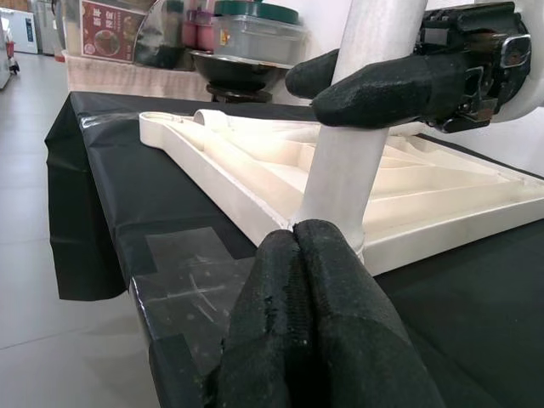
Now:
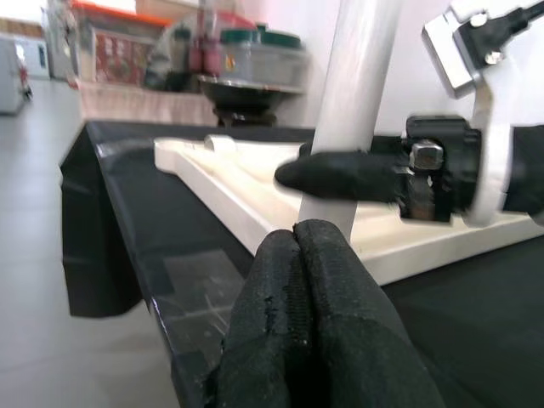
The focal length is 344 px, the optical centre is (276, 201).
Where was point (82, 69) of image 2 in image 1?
[68, 41]
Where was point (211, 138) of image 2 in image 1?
[201, 110]
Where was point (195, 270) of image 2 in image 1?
[181, 248]
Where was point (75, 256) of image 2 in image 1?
[62, 236]
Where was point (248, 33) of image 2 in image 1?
[244, 5]
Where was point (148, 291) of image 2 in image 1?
[127, 270]
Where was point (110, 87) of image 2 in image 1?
[99, 60]
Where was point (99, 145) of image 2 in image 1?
[82, 117]
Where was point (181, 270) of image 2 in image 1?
[165, 248]
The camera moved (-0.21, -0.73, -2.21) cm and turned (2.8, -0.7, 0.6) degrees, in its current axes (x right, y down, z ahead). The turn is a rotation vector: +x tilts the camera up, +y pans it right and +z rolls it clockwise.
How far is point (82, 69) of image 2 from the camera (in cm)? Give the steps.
Same point in image 1: (68, 41)
Lens distortion: small
Corrected for the turn = (68, 41) rotated by (-2.8, 0.7, -0.6) degrees = (76, 64)
Shift in x = 76 − 82 = -6 px, too small to triangulate
Depth ≈ 110.3 cm
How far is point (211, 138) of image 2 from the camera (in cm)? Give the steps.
Same point in image 1: (201, 110)
Lens distortion: small
Corrected for the turn = (201, 110) rotated by (-2.8, 0.7, -0.6) degrees = (205, 129)
Shift in y = 129 − 138 = -9 px, too small to triangulate
Depth ≈ 45.0 cm
